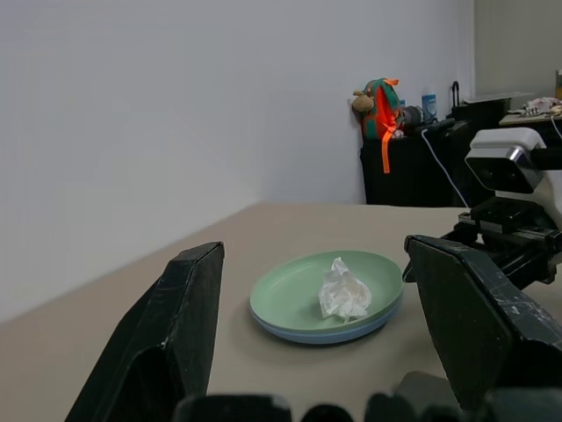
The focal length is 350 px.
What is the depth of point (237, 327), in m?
0.41
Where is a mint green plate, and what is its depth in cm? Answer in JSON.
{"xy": [284, 299], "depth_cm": 44.2}
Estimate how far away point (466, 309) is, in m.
0.07
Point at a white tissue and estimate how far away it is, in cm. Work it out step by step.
Location: (344, 296)
Endpoints: (321, 286), (371, 294)
Size in pixels = √((371 − 321)² + (294 − 286)²) = 51 px
Real size ≈ 5.7 cm
Depth = focal length × real size ÷ size in pixels = 350 × 5.7 ÷ 51 = 39.1 cm
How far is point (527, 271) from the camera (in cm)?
25.2
